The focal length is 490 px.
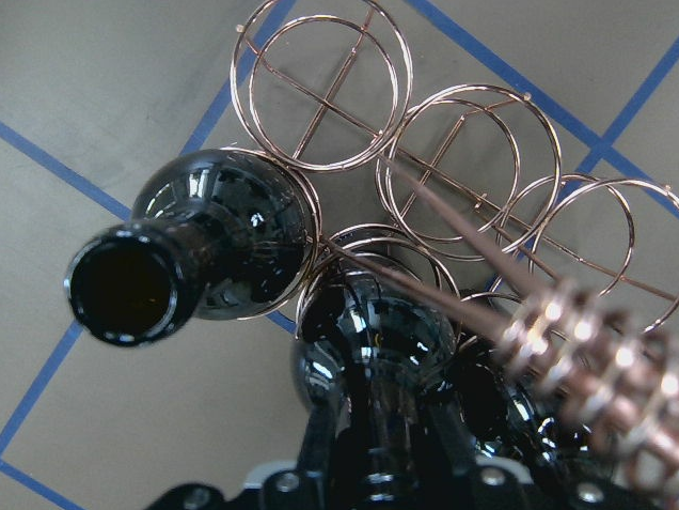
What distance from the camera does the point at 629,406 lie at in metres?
0.183

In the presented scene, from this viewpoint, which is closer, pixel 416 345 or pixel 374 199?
pixel 416 345

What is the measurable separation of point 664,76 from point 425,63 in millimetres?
167

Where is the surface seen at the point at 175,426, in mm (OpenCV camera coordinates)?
(-131, 137, 398)

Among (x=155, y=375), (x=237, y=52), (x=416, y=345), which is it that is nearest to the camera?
(x=416, y=345)

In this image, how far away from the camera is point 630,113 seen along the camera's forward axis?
0.344m

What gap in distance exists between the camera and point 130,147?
0.353 meters

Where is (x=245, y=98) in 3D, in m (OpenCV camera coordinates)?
(-0.066, -0.109, 0.346)

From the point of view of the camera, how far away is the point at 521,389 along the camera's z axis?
0.750ft

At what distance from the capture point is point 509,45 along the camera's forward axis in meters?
0.336

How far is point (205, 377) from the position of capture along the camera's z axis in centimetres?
38.9

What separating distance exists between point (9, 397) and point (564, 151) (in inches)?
18.32

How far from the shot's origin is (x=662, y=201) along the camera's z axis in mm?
356

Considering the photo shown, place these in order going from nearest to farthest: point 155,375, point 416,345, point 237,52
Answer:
point 416,345, point 237,52, point 155,375

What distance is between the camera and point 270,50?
33.8 centimetres

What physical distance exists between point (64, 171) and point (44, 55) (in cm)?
8.0

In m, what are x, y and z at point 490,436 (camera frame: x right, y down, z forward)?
(0.069, 0.083, 0.226)

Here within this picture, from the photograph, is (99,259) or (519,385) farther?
(519,385)

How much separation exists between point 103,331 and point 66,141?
0.980ft

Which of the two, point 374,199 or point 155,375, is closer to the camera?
point 374,199

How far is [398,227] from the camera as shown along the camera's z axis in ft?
1.190

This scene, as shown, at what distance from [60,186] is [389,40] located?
257mm
